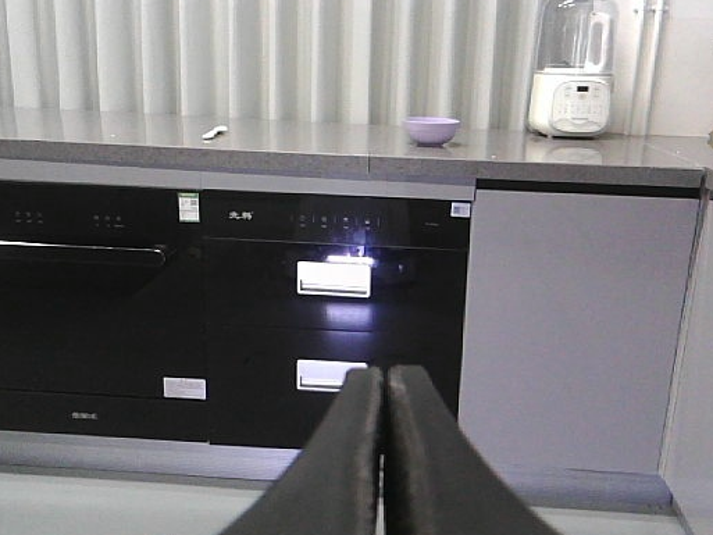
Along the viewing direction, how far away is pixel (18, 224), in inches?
Around 60.9in.
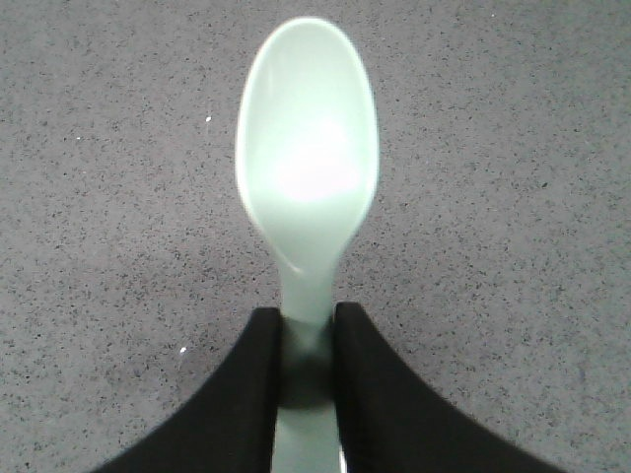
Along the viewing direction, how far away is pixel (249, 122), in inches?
Around 6.0in.
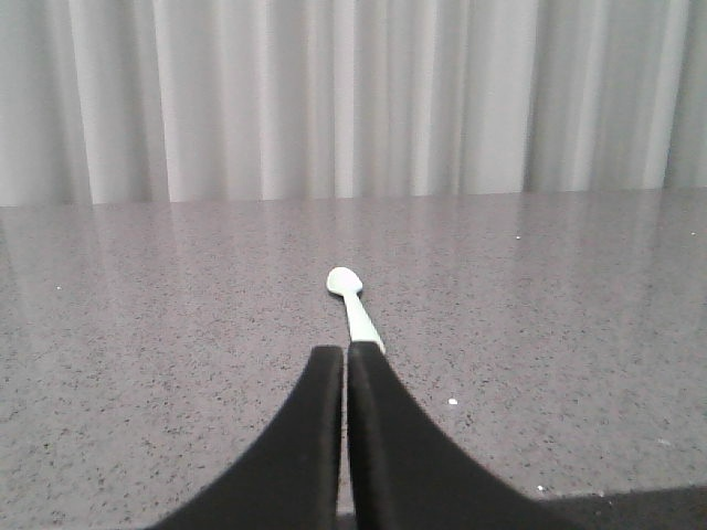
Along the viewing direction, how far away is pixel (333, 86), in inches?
Around 33.0in.
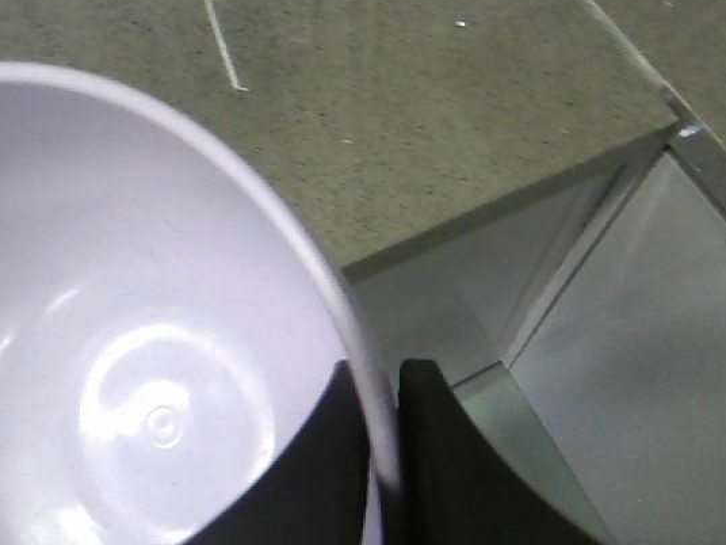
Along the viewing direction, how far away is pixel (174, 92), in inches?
Around 19.2in.
